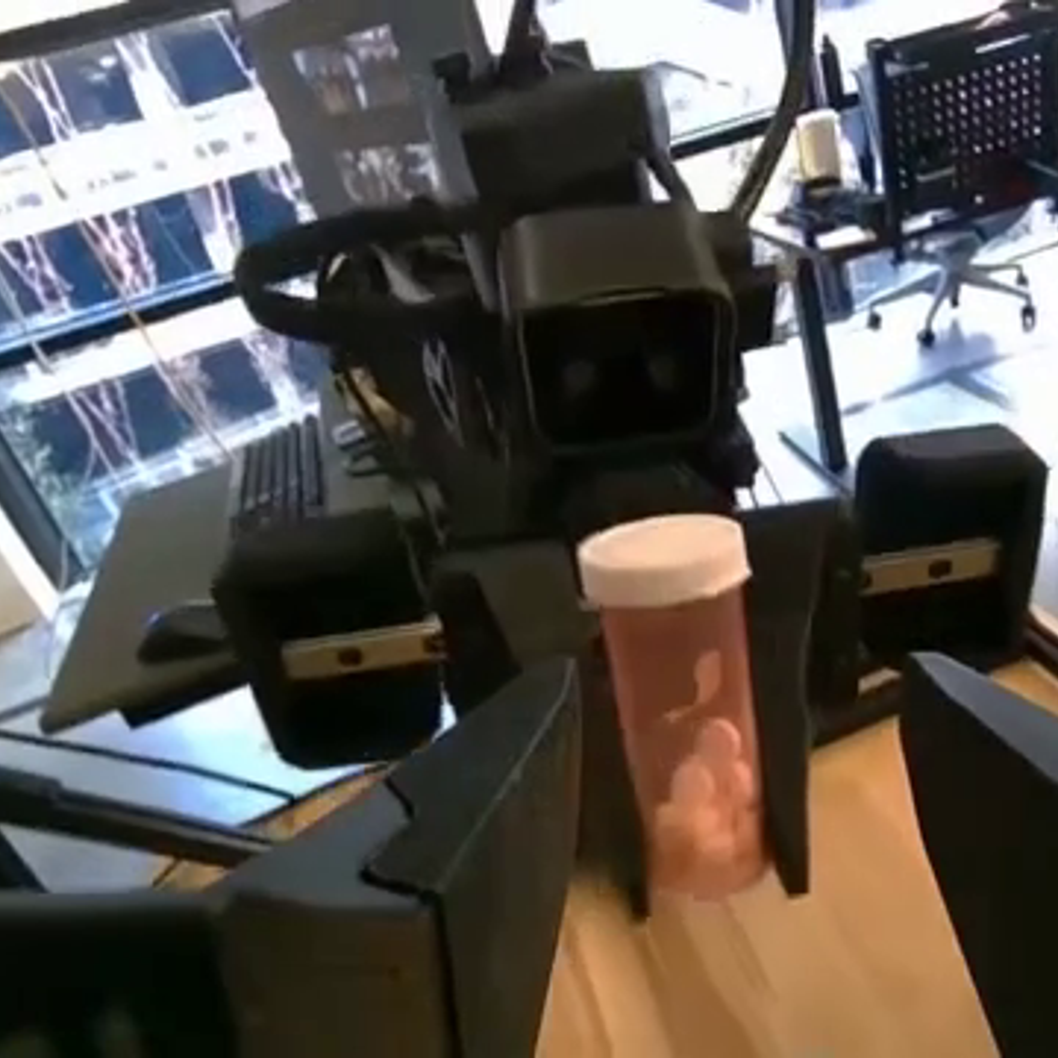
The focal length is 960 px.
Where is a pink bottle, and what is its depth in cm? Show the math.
Position in the image: (677, 706)
Endpoints: (619, 718), (750, 695)
Size in pixels = √((750 - 619)² + (718 - 695)²) = 133 px
Physical size ≈ 2.2 cm
Depth = focal length × physical size / size in pixels = 960 × 2.2 / 133 = 15.9 cm
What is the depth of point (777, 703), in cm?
18.0
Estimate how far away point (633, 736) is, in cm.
16.0
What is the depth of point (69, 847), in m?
0.67
